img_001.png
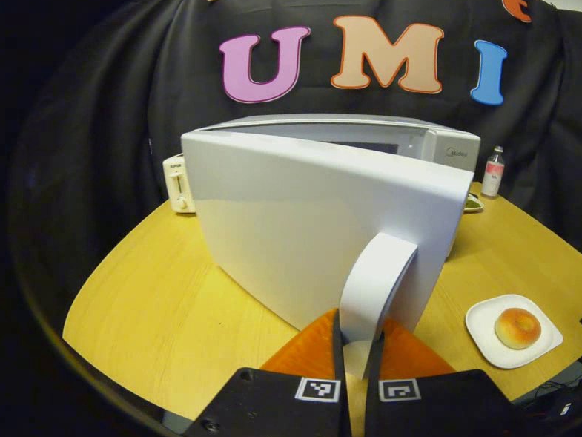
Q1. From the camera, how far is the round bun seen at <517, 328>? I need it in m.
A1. 0.151 metres

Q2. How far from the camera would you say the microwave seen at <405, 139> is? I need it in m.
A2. 0.267 metres

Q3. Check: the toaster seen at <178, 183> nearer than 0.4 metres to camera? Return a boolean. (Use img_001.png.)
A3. false

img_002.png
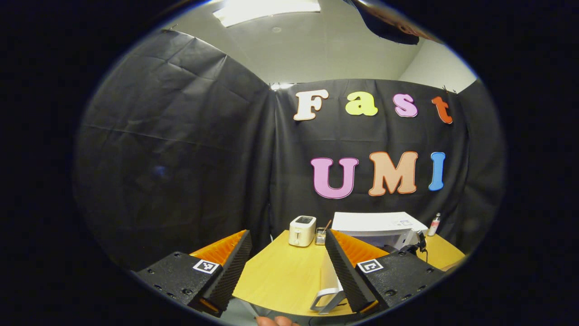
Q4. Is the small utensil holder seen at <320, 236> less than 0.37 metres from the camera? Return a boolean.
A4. false

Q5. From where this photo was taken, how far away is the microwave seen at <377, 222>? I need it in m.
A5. 0.482 metres

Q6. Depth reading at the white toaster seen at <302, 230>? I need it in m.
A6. 0.663 metres

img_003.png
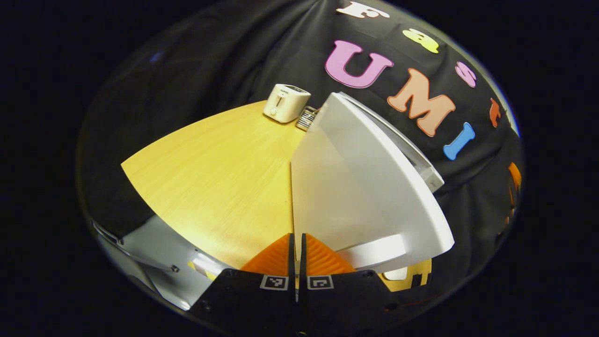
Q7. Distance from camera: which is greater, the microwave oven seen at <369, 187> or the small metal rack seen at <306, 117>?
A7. the small metal rack

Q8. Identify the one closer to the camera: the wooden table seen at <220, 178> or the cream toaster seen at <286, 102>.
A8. the wooden table

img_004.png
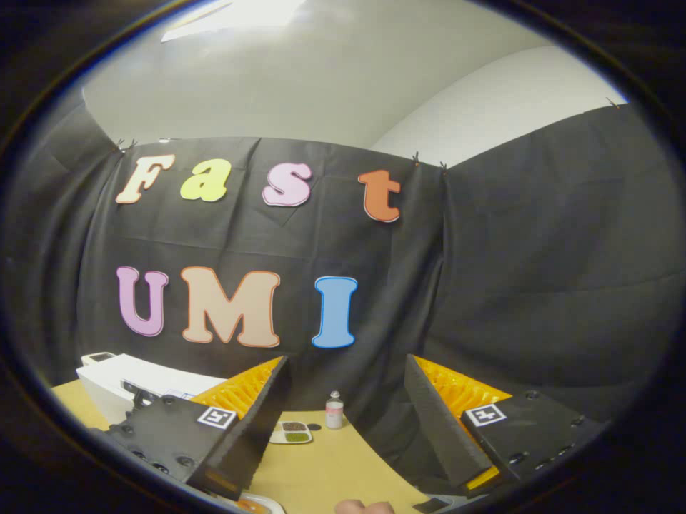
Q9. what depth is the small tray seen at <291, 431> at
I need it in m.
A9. 0.550 metres

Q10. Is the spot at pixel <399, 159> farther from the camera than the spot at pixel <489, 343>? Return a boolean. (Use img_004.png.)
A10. true

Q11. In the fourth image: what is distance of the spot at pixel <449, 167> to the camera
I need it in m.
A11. 1.103 metres

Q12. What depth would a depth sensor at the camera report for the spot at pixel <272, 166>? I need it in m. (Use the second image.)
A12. 1.058 metres

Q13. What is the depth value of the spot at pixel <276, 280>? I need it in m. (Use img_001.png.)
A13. 0.217 metres

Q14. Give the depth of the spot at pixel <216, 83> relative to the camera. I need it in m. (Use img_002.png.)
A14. 0.588 metres

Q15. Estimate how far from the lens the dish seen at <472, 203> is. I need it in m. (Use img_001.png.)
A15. 0.485 metres

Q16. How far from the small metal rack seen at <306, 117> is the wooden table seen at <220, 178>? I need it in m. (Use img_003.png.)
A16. 0.471 metres

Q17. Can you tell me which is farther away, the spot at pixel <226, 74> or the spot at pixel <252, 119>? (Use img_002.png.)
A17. the spot at pixel <252, 119>

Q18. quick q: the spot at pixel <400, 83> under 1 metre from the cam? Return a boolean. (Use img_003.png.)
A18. true

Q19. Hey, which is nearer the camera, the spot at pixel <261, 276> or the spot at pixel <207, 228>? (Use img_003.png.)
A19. the spot at pixel <261, 276>

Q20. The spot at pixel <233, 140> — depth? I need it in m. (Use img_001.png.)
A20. 0.179 metres

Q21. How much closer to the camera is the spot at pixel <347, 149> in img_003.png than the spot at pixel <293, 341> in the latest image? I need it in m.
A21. 0.582 metres

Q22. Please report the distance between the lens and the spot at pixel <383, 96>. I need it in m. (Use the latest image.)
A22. 1.587 metres

